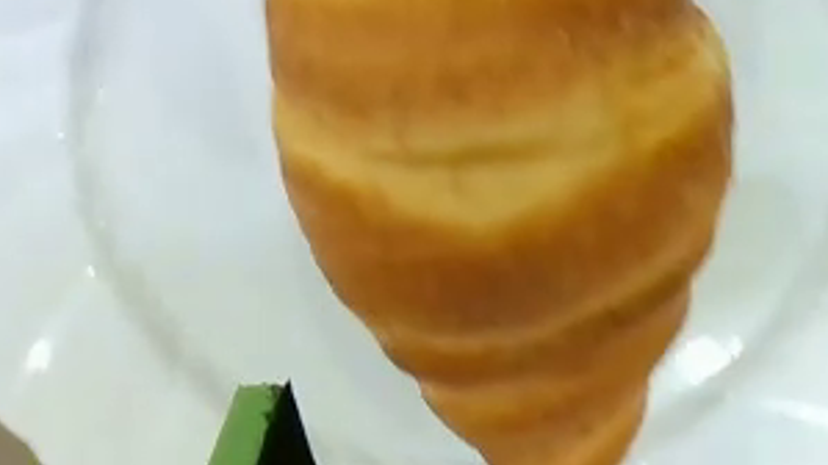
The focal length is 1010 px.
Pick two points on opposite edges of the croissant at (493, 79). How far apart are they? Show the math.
Actual span ≈ 6.6 cm
Endpoints: (275, 90), (726, 69)
Span in pixels = √((726 − 275)² + (90 − 69)²) = 451 px
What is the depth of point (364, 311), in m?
0.146
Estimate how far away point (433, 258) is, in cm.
13.5
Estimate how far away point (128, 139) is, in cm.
16.8
